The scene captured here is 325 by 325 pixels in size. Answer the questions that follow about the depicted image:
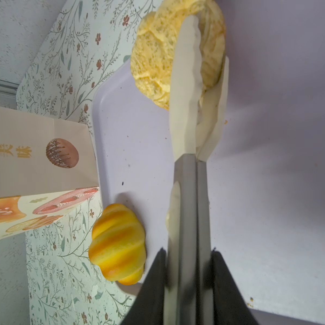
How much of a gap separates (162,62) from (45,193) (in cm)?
22.2

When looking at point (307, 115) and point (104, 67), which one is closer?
point (307, 115)

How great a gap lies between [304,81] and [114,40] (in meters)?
0.266

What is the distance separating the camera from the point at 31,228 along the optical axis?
15.52 inches

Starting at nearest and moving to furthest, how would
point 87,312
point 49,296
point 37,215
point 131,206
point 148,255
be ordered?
point 148,255, point 131,206, point 37,215, point 87,312, point 49,296

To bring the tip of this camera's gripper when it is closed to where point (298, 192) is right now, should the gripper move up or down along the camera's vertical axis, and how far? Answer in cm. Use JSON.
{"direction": "up", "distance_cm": 2.8}

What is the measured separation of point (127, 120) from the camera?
0.841 feet

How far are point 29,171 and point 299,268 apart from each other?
0.995ft

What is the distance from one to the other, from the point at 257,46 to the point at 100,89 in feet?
0.738

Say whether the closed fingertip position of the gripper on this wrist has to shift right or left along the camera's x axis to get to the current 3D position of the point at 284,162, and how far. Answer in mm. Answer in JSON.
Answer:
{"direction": "right", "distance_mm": 77}

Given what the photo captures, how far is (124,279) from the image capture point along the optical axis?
22.4 centimetres

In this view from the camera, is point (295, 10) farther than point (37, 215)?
No

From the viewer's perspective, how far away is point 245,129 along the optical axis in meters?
0.143

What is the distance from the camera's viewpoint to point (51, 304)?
474mm

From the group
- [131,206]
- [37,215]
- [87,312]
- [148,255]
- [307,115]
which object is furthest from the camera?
[87,312]

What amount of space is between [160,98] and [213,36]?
5.1 cm

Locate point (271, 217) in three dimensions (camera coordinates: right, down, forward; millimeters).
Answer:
(85, 40, 131)

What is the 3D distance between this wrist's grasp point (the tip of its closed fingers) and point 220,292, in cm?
3.0

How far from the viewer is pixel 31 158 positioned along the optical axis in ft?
0.870

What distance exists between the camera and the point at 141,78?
0.465 feet

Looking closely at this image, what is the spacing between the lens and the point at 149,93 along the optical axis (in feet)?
0.460

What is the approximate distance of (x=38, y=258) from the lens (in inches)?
21.13

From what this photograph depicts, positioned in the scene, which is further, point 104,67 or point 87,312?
point 87,312

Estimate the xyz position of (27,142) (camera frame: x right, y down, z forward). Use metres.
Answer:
(-0.173, -0.025, 0.268)

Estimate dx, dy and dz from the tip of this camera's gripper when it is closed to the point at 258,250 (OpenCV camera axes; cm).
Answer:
(6.4, 1.8, 4.4)

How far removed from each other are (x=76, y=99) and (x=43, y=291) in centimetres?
45.5

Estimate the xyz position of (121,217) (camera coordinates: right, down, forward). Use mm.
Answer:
(-46, 62, 231)
